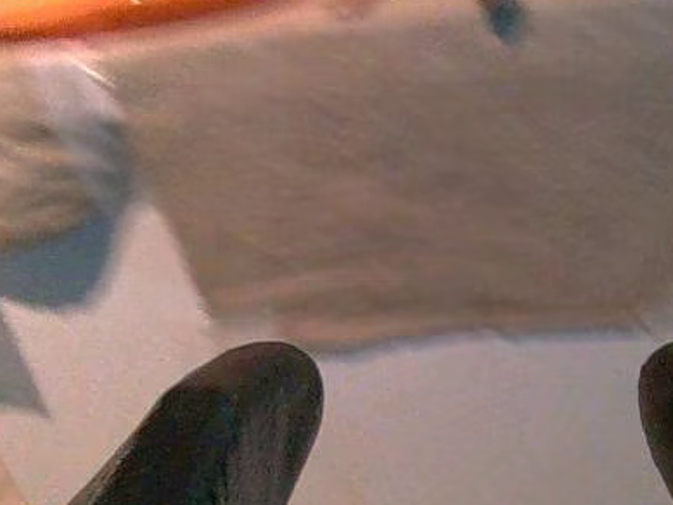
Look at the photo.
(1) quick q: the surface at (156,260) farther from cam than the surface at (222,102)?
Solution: yes
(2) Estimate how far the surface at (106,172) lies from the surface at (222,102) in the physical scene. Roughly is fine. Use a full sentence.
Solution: The direct distance between the surface at (222,102) and the surface at (106,172) works out to 3 in.
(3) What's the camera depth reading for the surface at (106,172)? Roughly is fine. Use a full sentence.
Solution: The surface at (106,172) is at a depth of 16 in.
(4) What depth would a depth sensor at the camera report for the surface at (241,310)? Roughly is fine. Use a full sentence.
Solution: From where the picture was taken, the surface at (241,310) is about 18 in away.
